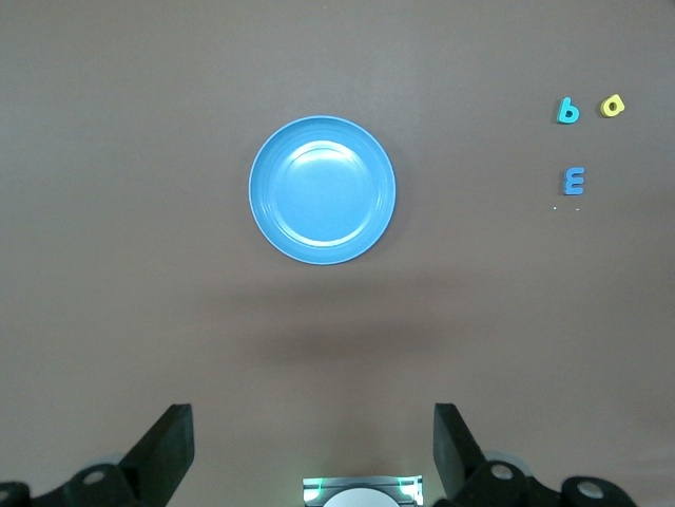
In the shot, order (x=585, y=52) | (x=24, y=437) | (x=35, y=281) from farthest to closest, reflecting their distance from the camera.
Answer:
(x=24, y=437), (x=35, y=281), (x=585, y=52)

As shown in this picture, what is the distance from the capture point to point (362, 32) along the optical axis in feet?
1.748

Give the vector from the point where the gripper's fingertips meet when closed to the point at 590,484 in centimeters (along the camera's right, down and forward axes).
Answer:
(7.0, -0.9, -6.8)

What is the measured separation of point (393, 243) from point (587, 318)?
12.28 inches

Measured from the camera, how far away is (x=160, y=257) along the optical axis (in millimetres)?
593

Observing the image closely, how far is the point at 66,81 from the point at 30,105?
0.062 m

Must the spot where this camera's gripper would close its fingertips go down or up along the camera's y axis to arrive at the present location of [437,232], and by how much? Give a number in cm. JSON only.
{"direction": "up", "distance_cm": 9.8}

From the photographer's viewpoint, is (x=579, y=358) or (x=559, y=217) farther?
(x=579, y=358)

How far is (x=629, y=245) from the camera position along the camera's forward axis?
58.2 centimetres

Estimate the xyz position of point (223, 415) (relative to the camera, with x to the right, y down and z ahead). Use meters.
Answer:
(-0.185, 0.247, 0.639)

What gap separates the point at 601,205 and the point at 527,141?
14.2cm

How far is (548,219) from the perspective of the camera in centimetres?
57.6

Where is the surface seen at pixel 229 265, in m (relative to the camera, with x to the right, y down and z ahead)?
(-0.162, 0.011, 0.594)

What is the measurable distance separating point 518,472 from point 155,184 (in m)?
0.582

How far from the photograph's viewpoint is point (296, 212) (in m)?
0.571

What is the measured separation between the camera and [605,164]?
1.840 ft

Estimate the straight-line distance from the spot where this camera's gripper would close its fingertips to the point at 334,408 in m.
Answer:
0.500

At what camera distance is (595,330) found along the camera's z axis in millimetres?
606

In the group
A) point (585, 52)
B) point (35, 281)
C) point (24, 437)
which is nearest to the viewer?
point (585, 52)

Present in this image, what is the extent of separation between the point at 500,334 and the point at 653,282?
0.762 feet

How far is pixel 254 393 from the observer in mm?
631

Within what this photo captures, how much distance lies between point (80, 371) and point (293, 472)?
371 millimetres

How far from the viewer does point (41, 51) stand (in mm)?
542

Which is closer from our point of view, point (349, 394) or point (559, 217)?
point (559, 217)

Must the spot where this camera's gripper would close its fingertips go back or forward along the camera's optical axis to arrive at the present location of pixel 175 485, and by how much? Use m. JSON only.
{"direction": "back", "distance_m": 0.030}

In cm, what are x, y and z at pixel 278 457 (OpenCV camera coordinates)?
(-9.9, 32.0, 65.3)
